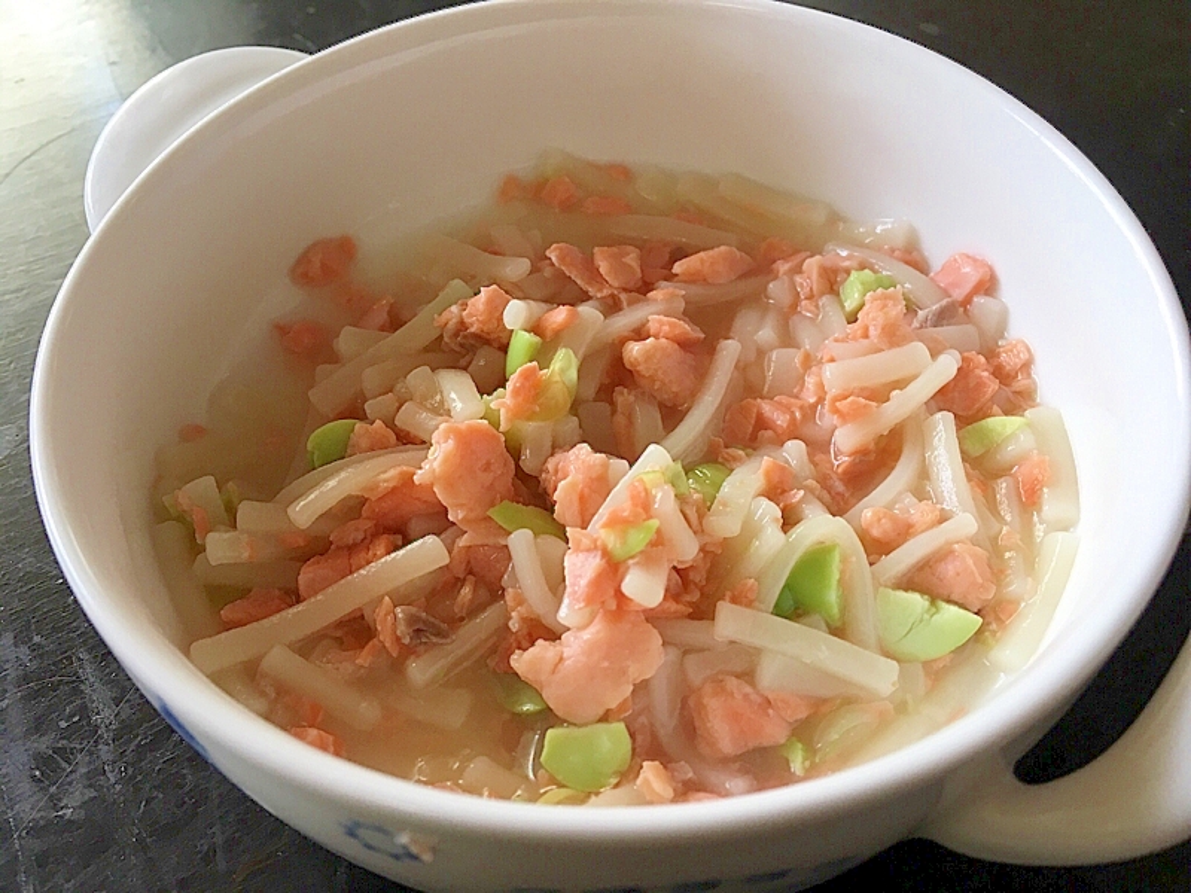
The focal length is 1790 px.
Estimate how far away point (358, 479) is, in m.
0.203
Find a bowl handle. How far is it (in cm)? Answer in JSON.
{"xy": [170, 115], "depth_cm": 22.1}
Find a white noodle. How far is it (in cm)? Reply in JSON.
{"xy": [322, 607], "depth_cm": 19.5}
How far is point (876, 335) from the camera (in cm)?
21.6
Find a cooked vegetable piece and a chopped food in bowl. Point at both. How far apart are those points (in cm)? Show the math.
Cooked vegetable piece: at (920, 625), depth ≈ 19.1 cm
Chopped food in bowl: at (633, 494), depth ≈ 19.1 cm
Difference across the image ≈ 3.4 cm
Depth difference = 19.1 - 19.1 = 0.0 cm
Total distance = √(difference across the image² + depth difference²) = √(3.4² + 0.0²) = 3.4 cm
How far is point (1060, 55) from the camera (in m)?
0.283
